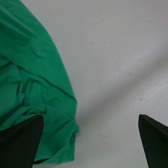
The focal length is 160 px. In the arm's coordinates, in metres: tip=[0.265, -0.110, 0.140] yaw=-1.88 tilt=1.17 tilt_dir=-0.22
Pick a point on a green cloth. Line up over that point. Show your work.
Green cloth: at (8, 78)
Spot straight below the gripper: (108, 130)
Error right in the picture ≈ -0.173 m
Error up in the picture ≈ 0.093 m
Picture right, in the arm's axes = (cos(yaw), sin(yaw)) = (cos(-1.88), sin(-1.88)) = (-0.304, -0.953)
Picture up, in the arm's axes = (-sin(yaw), cos(yaw)) = (0.953, -0.304)
Move = error right × picture right + error up × picture up = -0.173 × (-0.304, -0.953) + 0.093 × (0.953, -0.304) = (0.141, 0.137) m
Goal = tip + move = (0.265, -0.110) + (0.141, 0.137) = (0.406, 0.027) m
Length of the move = √(0.141² + 0.137²) = 0.197 m
Lined up already (within 0.02 m)? 0.197 ≥ 0.02, so no
